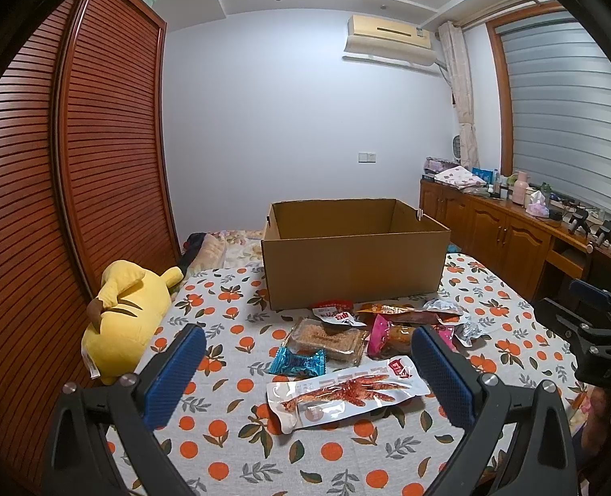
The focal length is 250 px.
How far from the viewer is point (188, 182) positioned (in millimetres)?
2043

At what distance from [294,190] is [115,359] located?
6.534ft

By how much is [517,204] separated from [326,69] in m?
1.90

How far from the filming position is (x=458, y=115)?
1688mm

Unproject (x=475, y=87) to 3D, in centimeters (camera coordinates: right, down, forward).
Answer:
(154.0, -148.8, 149.3)

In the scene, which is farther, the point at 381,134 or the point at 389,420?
the point at 381,134

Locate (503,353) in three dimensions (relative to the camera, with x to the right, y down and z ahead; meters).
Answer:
(0.282, 0.148, 0.244)

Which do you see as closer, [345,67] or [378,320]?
[378,320]

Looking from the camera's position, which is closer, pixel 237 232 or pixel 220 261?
pixel 220 261

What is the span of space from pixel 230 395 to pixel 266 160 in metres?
2.06

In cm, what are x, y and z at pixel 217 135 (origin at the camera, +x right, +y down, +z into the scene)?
(-76.8, -99.0, 191.4)

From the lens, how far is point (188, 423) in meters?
0.19

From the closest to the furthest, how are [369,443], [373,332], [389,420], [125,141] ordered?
[369,443], [389,420], [373,332], [125,141]

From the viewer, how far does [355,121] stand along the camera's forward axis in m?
1.98

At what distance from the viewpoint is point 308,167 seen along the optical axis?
6.939ft

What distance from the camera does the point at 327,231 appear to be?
1.908ft

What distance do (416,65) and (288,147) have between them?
1.57 m

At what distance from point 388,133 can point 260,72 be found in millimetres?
1285

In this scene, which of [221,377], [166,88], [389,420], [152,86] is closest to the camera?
[389,420]

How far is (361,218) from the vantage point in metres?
0.58

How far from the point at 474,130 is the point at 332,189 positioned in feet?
4.85

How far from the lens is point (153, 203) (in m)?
1.03

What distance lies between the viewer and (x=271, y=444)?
18.1cm
